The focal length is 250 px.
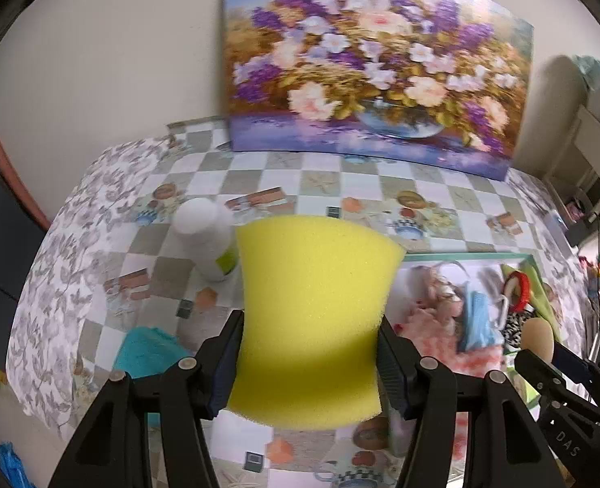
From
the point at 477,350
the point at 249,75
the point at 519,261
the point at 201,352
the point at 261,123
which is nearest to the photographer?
the point at 201,352

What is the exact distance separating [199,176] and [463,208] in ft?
1.543

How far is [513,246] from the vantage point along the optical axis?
0.316m

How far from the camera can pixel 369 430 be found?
0.200m

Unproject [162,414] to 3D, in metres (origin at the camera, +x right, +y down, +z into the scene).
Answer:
(-0.039, 0.047, 0.049)

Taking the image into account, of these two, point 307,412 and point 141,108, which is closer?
point 307,412

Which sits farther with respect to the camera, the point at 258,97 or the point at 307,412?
the point at 258,97

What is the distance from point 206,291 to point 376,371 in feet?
0.821

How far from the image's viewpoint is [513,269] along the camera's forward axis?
281 mm

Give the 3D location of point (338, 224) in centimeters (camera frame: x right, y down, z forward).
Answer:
(1.6, -0.8, 10.1)

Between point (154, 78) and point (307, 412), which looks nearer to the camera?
point (307, 412)

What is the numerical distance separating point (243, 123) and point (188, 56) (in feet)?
0.746

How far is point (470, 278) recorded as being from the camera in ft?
0.946

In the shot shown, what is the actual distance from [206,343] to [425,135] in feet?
1.526

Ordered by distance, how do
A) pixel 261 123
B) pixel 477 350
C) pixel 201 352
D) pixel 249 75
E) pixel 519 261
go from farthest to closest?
pixel 261 123 > pixel 249 75 > pixel 519 261 > pixel 477 350 > pixel 201 352

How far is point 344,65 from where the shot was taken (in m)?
0.327

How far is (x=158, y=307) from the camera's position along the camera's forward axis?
0.283 metres

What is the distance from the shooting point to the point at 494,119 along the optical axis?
0.327 m

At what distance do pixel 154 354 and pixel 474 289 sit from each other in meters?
0.382

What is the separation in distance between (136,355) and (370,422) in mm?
238

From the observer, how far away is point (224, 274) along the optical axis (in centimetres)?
28.8

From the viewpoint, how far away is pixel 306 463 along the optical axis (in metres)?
0.182

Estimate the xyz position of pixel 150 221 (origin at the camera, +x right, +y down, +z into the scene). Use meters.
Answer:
(-0.252, -0.040, 0.364)
